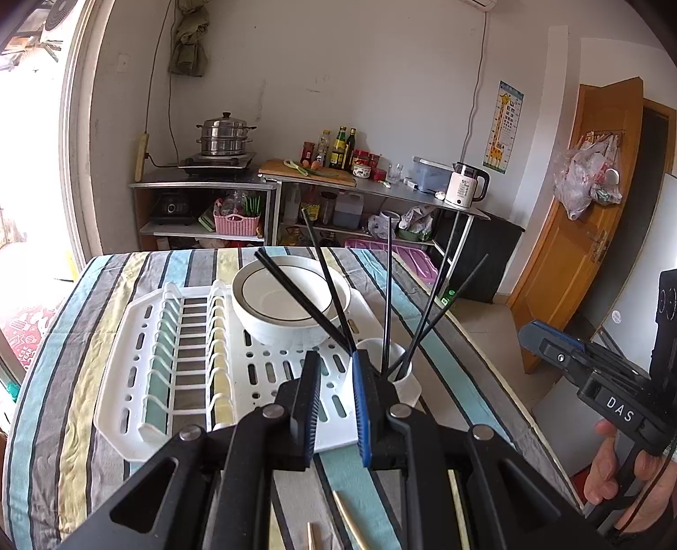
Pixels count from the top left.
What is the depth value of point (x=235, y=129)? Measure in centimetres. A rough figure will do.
The camera sees point (x=235, y=129) at a depth of 109 cm.
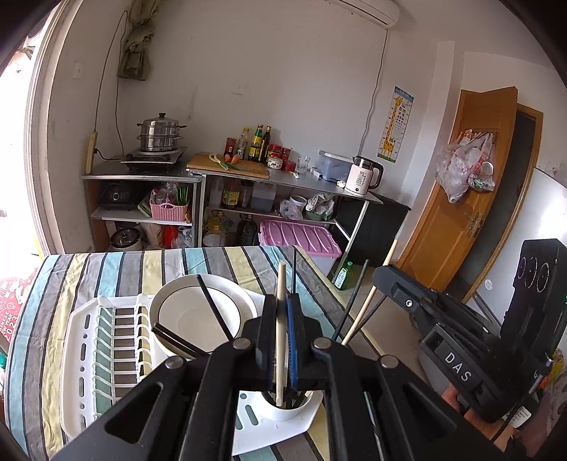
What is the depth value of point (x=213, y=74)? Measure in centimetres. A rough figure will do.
The camera sees point (x=213, y=74) at a depth of 106 cm.
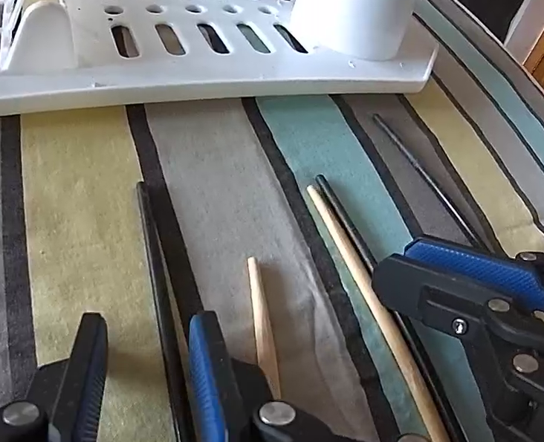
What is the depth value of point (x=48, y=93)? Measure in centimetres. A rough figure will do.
The camera sees point (x=48, y=93) at a depth of 15 cm.
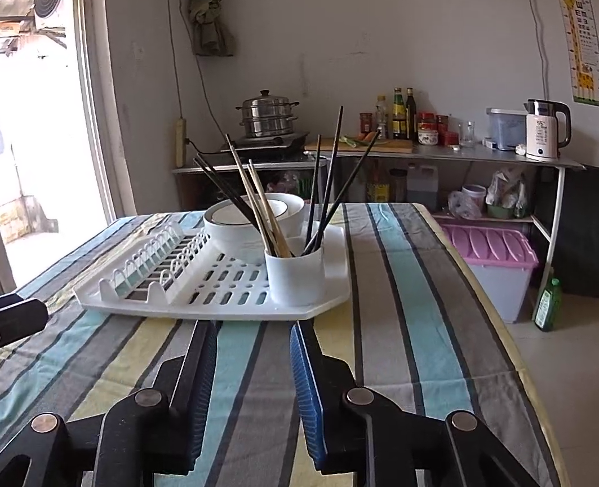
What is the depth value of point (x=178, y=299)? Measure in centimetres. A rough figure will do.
The camera sees point (x=178, y=299) at a depth of 42 cm.
